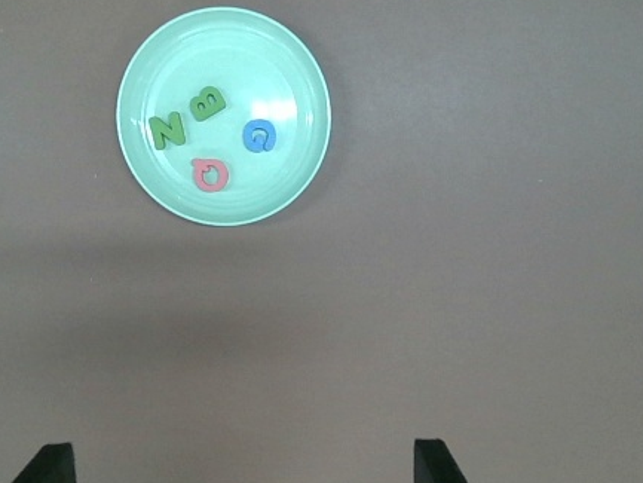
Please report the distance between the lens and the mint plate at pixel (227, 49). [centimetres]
53.4
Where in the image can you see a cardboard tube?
No cardboard tube in this image
